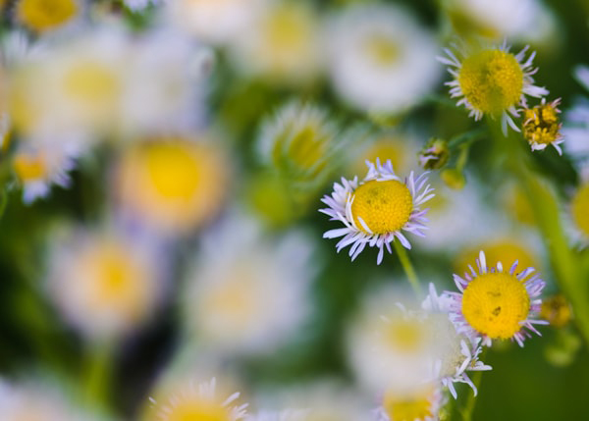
For the yellow disc floret located at [496, 304] and the out-of-focus yellow center located at [498, 255], whose distance to the camera is larger? Use a full sentence.
=> Between the yellow disc floret located at [496, 304] and the out-of-focus yellow center located at [498, 255], the greater distance from the camera belongs to the out-of-focus yellow center.
Guess how far the spot at pixel [257, 89] is from the lens. Report lengths in millimetres. Use a full sentence.
=> The spot at pixel [257, 89] lies at roughly 185 mm from the camera.
The spot at pixel [58, 308] nearer to the lens than the daisy flower located at [377, 209]? Answer yes or no.
=> no
How far does the spot at pixel [1, 269] lie from the point of view of this shot? Report lengths in millimetres. Use a full sentence.
=> The z-distance from the camera to the spot at pixel [1, 269] is 181 mm.
Can you tell how far the spot at pixel [177, 150] is from the camera? Report lengths in millimetres. Use a full sentence.
=> The camera is separated from the spot at pixel [177, 150] by 179 mm.
